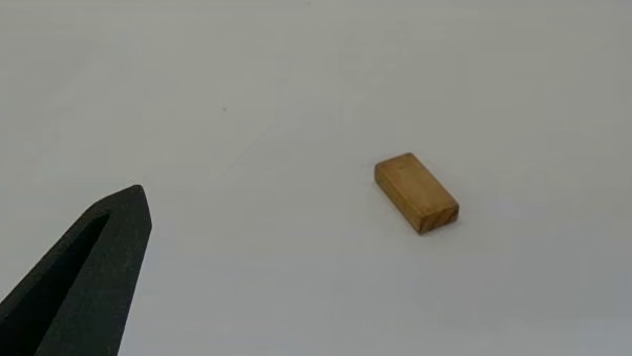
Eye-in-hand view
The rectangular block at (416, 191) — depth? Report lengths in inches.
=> roughly 16.9 in
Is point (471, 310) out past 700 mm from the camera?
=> nope
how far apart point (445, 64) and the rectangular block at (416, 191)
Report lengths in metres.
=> roughly 0.188 m
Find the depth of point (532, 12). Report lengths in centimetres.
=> roughly 64.6 cm
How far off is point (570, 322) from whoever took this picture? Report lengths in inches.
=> roughly 14.3 in
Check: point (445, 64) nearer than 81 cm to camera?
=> yep
